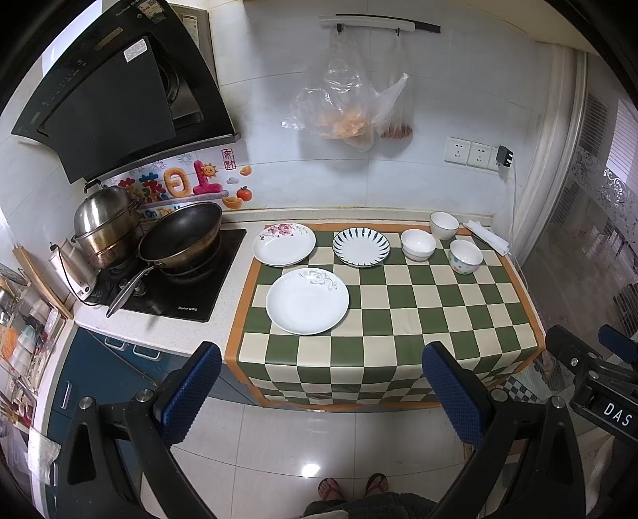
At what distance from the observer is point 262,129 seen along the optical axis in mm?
677

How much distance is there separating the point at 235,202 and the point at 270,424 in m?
1.084

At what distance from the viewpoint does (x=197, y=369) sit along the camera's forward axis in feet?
0.294

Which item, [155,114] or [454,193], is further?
[454,193]

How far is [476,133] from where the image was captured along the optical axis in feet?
1.973

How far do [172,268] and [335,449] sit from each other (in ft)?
3.563

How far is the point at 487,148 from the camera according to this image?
62.7 cm

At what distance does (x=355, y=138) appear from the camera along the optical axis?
0.620 meters

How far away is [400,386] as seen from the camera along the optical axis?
586mm

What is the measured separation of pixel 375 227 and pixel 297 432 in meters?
1.040

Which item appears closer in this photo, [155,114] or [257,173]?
[155,114]

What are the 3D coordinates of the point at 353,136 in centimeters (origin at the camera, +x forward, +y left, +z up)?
(60.9, -9.1, 37.1)

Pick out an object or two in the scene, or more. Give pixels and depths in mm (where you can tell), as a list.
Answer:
- dotted bowl (465, 256): 677 mm
- steel pot (106, 224)
- green checkered cloth (419, 319): 583 mm
- pink-flowered plate (284, 244): 813 mm
- black wok (180, 236): 771 mm
- white bowl (444, 224): 799 mm

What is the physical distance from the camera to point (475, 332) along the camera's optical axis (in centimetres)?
53.7

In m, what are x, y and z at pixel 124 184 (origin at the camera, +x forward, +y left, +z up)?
(0.808, 0.908, 0.393)

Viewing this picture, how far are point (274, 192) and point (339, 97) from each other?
44.6 cm

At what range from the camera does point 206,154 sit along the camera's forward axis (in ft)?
2.420

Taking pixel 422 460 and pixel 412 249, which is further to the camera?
pixel 422 460
